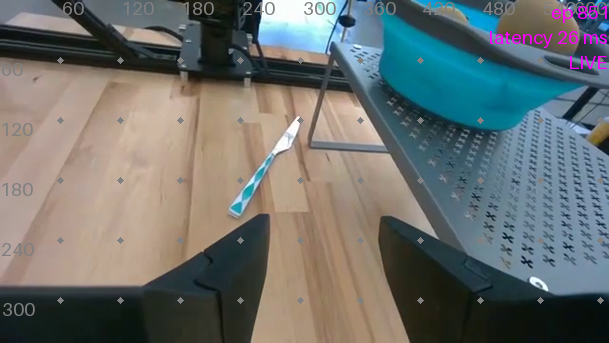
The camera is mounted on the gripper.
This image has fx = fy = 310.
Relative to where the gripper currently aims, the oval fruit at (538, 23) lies 0.19m right and 0.08m up.
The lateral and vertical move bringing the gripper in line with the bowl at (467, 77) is 0.10m right and 0.04m up.
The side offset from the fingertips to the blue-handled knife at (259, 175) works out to 0.06m left.
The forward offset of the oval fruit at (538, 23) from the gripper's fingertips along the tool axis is 0.19m.
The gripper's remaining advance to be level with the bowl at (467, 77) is 0.13m.
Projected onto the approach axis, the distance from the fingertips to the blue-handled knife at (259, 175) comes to 0.26m.
